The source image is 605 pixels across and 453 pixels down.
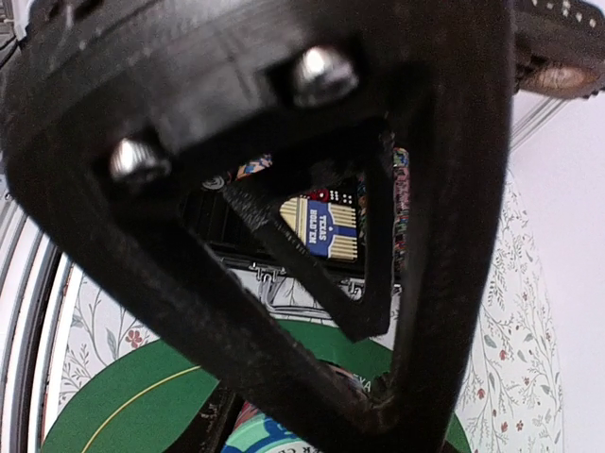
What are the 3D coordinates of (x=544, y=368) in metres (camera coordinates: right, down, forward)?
(0.394, 0.236, 0.389)

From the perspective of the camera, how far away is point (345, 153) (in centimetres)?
11.3

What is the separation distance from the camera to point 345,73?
0.105 ft

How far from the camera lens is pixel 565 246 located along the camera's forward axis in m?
0.451

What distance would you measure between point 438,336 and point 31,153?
5.8 centimetres

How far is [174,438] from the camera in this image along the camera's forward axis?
22.1 cm

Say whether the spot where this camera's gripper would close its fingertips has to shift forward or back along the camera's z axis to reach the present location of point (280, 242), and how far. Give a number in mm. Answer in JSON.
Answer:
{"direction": "forward", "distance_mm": 24}

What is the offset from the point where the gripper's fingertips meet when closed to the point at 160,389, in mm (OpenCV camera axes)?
(-127, 92, 144)

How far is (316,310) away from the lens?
32.2cm

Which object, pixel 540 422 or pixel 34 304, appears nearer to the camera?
pixel 34 304

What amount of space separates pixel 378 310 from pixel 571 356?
1.776 ft

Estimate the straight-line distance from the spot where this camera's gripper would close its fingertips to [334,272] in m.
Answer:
0.224

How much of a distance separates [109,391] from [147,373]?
41 millimetres

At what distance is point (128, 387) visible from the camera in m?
0.228

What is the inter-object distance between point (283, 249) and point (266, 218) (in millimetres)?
13

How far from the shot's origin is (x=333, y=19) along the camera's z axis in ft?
0.095

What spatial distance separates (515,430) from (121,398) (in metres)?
0.492

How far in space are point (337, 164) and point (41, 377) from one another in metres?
0.312

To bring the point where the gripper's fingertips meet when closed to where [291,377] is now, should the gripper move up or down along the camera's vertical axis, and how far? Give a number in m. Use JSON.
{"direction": "up", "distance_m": 0.030}

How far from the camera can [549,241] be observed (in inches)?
19.27

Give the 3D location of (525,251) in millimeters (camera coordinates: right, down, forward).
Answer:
(407, 49, 495)

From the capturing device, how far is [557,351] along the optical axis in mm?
416

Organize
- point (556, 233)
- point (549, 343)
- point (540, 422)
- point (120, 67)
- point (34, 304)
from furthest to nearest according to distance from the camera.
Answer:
1. point (556, 233)
2. point (549, 343)
3. point (540, 422)
4. point (34, 304)
5. point (120, 67)

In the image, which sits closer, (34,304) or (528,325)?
(34,304)

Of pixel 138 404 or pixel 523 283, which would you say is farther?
pixel 523 283

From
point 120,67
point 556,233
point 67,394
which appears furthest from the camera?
point 556,233

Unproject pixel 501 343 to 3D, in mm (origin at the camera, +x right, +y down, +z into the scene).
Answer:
(285, 171, 383)
